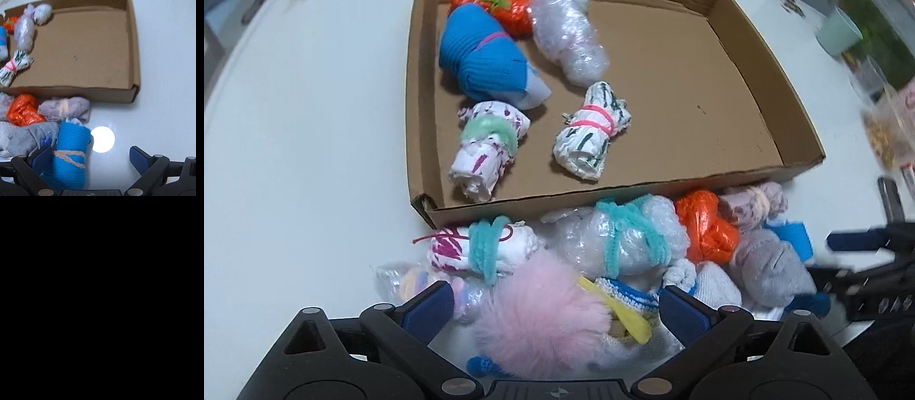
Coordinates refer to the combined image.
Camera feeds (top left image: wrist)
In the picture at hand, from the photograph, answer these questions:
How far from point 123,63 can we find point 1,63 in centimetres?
22.3

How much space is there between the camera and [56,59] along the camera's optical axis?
0.731 ft

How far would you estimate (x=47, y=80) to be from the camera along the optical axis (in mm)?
213

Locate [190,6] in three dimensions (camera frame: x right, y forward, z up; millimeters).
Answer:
(247, 292, 250)

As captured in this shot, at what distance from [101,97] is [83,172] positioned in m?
0.092

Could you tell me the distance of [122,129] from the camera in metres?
0.179

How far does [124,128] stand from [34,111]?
0.388ft

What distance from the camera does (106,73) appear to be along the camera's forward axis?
0.204 m

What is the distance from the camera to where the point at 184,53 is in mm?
220

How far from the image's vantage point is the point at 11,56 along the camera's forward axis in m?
0.245

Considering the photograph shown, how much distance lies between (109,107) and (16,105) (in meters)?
0.124

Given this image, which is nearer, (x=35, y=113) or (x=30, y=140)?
(x=30, y=140)

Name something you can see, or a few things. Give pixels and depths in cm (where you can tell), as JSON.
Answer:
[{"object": "shallow cardboard box", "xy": [135, 52]}, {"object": "grey sock", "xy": [18, 137], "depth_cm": 14.4}]

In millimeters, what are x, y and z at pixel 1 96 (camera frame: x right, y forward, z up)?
(-140, 188, 5)

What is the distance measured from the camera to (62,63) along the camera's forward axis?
0.218 meters

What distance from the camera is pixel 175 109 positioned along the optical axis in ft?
0.599

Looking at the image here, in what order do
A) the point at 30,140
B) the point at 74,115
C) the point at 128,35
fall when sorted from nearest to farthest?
the point at 30,140 < the point at 74,115 < the point at 128,35

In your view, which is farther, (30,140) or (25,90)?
(25,90)
